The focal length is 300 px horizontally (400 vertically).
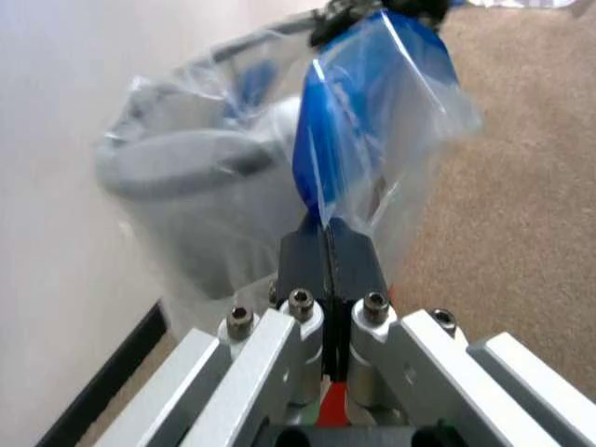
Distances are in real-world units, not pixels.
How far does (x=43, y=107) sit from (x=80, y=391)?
335mm

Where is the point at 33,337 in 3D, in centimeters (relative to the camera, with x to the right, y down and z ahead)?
(-36.9, 11.7, 42.4)

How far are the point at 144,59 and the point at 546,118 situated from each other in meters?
0.719

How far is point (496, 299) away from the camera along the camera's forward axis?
0.429 m

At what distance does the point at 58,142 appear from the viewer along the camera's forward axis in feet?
1.289

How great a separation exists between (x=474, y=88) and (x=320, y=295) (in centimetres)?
78.0

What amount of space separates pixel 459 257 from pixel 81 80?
0.580 meters

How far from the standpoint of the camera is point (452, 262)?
483 millimetres

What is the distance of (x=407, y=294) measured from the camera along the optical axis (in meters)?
0.478

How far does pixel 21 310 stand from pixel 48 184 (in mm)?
135

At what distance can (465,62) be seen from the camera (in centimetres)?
77.0

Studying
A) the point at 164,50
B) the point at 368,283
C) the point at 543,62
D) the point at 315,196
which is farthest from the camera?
the point at 543,62

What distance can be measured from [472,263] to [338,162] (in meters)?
0.436

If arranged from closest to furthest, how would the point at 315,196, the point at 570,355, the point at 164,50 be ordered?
the point at 315,196
the point at 570,355
the point at 164,50

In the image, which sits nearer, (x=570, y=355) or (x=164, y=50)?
(x=570, y=355)

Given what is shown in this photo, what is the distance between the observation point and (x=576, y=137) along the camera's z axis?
0.534 meters

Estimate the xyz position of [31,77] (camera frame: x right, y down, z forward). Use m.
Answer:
(-0.316, -0.133, 0.360)

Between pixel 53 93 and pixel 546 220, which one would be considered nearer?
pixel 53 93

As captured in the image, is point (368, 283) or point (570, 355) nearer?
point (368, 283)

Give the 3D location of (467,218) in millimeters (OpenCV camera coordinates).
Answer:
(294, -10, 517)

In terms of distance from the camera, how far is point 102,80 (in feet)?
1.354

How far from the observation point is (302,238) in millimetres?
122

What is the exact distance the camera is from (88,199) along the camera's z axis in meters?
0.434
